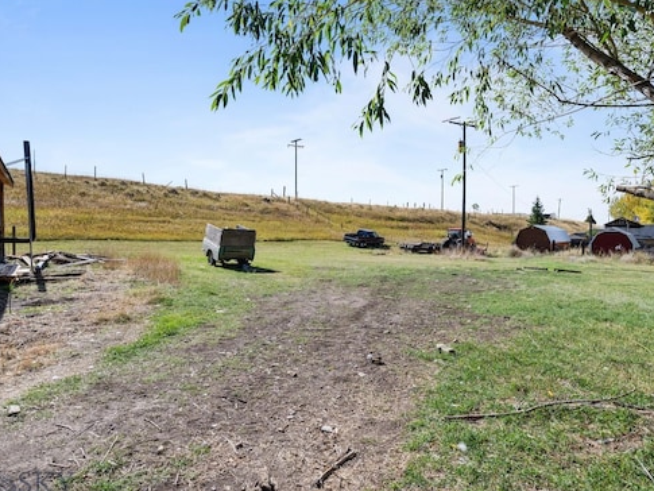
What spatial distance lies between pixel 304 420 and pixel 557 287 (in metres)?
12.2

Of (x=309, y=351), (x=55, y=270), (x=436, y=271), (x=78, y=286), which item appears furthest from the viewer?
(x=436, y=271)

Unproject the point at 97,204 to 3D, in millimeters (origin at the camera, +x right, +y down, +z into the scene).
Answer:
(-27578, -4996, 59435)

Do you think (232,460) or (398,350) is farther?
(398,350)

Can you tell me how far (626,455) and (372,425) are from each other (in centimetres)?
207

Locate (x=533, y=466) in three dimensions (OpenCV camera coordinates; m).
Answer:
(1.57, 1.67, 3.70)

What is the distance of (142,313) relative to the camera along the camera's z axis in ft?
31.2

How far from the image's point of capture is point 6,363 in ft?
20.8

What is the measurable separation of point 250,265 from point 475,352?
13752mm

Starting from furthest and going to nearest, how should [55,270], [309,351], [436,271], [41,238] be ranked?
[41,238], [436,271], [55,270], [309,351]

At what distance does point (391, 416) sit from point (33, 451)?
9.96 feet

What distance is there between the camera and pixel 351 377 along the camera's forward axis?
5965 millimetres

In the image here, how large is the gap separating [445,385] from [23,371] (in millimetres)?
5028

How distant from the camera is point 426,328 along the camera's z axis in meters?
8.81

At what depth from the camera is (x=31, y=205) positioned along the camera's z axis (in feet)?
46.7

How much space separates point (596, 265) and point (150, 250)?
25.1m

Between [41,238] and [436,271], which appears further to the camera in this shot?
[41,238]

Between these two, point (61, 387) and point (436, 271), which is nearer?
point (61, 387)

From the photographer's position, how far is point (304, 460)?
3882mm

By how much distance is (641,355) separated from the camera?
678 centimetres

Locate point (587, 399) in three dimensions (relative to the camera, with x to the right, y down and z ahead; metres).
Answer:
(2.70, 1.60, 5.00)

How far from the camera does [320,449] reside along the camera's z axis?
406cm

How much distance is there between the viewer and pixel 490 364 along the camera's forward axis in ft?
20.8
